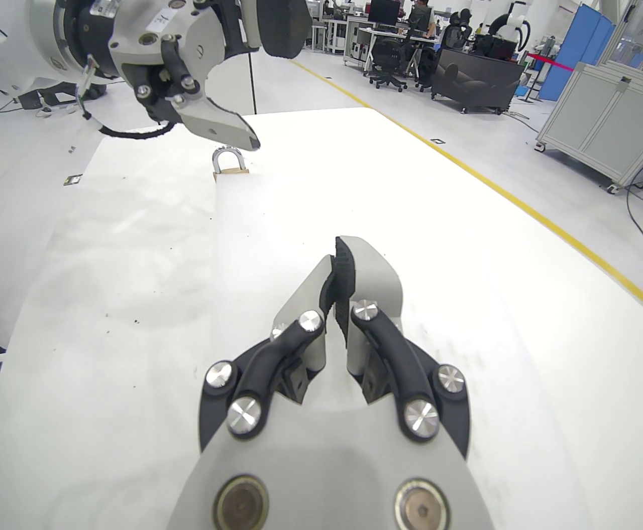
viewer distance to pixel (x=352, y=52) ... 4690 mm
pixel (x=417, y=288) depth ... 231 mm
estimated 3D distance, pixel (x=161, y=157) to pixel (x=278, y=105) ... 2838 mm
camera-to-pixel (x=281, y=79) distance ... 3695 mm
